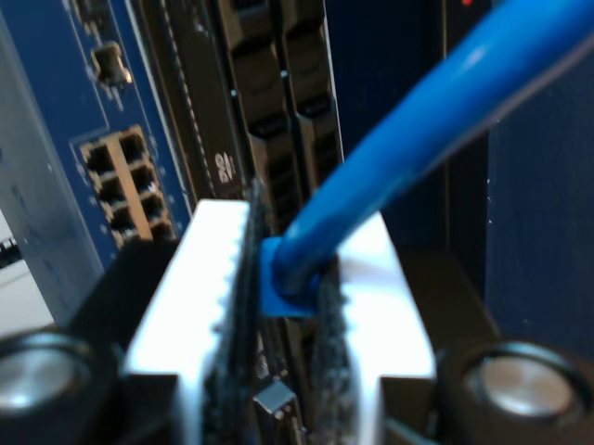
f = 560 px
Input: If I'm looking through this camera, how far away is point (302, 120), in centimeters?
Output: 23.0 cm
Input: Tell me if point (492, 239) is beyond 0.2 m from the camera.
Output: yep
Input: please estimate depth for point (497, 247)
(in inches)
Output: 16.3 in
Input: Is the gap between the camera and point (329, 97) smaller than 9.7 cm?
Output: nope
